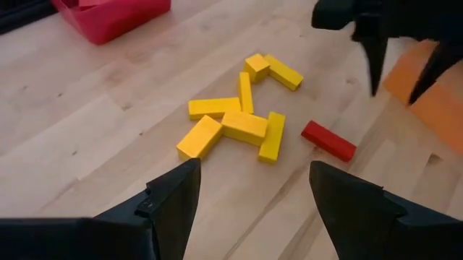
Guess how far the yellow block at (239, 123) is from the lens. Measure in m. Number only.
0.31
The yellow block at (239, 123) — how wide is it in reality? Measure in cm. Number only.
4
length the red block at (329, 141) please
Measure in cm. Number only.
7
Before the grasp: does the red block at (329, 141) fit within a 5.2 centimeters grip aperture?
yes
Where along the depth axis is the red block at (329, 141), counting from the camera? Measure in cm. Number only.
33
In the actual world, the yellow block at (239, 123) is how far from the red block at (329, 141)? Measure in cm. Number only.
13
